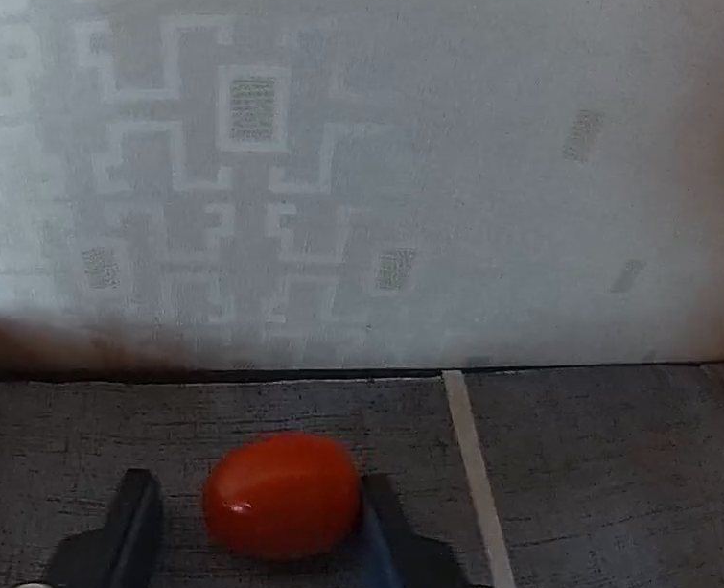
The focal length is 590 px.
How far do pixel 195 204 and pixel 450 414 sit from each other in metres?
0.083

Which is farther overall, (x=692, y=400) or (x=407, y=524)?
(x=692, y=400)

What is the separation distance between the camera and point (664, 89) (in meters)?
0.095

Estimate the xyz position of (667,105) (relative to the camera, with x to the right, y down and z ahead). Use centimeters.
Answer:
(5.9, -3.6, 9.7)

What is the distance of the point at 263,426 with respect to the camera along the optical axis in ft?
0.442

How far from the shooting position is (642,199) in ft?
0.376

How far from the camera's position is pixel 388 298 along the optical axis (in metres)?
0.126

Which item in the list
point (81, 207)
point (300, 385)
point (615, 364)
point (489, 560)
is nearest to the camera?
point (81, 207)

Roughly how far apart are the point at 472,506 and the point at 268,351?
2.37 inches

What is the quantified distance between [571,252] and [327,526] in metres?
0.076

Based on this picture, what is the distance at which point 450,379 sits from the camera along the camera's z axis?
152mm

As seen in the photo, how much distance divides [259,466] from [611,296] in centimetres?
9.3

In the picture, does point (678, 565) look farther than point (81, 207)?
Yes

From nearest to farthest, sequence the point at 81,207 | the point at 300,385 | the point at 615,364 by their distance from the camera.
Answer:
the point at 81,207 < the point at 300,385 < the point at 615,364

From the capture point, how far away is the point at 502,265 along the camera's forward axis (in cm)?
12.4

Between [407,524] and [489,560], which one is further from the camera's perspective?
[489,560]

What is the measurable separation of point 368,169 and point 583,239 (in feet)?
0.170

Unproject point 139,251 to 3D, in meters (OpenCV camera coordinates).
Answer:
(-0.042, -0.008, 0.106)

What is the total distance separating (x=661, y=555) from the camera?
4.99 inches

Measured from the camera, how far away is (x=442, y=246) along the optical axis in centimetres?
11.7

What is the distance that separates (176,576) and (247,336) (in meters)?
0.055

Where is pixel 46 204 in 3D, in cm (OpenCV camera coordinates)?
(-5.5, -1.7, 9.3)

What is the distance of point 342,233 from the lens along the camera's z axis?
0.110 metres
